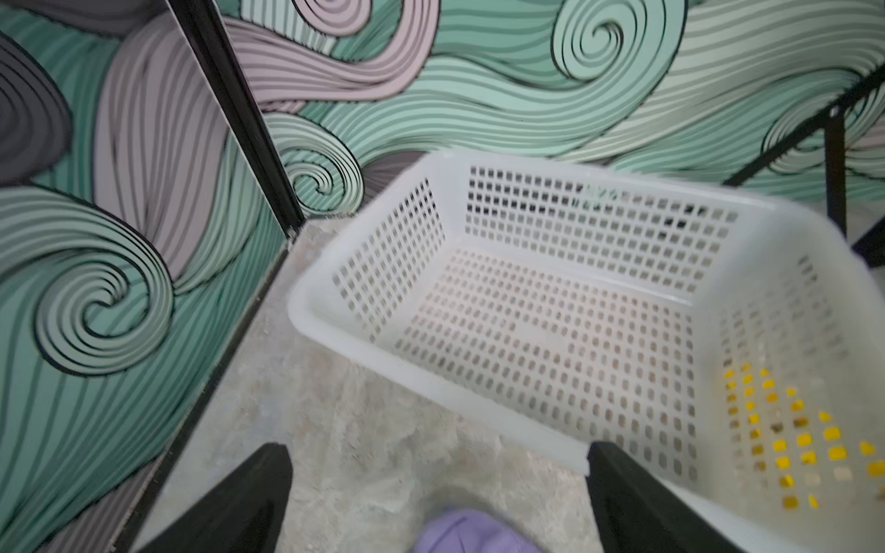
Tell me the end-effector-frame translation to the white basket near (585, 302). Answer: right: 15.2 cm, down: 7.7 cm, forward: 21.2 cm
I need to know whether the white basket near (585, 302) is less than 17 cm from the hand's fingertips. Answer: no
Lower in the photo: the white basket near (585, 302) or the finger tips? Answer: the finger tips
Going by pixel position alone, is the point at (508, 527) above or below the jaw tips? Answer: below
